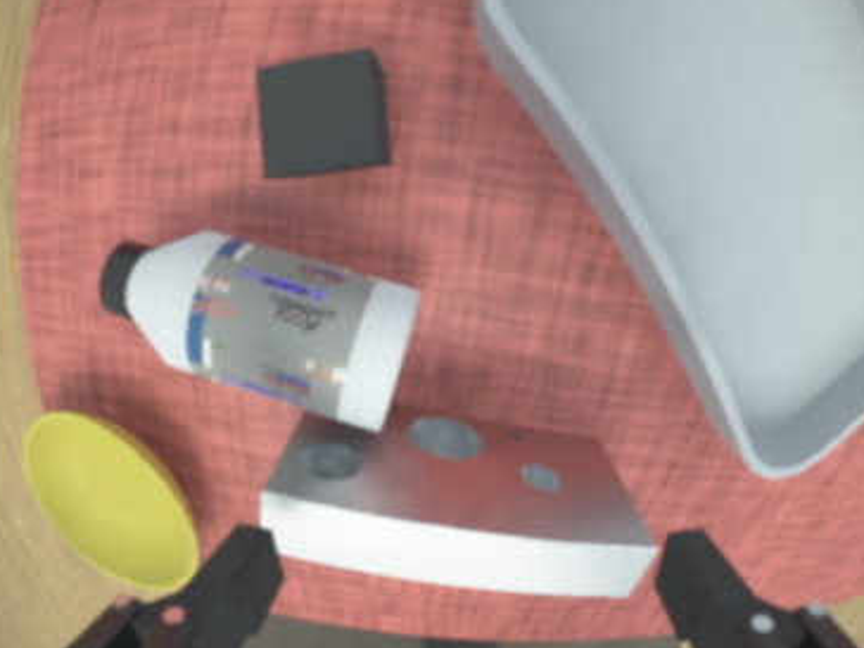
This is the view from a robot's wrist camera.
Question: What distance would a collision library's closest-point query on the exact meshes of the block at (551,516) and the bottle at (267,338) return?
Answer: ~0.4 cm

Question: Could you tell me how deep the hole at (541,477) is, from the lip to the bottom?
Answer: ~0.7 cm

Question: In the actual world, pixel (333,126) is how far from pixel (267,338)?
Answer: ~6.7 cm

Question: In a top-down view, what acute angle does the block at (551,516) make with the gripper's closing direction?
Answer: ~14 deg

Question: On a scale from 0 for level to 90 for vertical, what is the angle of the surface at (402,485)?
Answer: ~90 deg

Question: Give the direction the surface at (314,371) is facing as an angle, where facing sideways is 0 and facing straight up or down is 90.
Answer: ~89 deg

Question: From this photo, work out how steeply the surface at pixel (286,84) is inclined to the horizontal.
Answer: ~0 deg

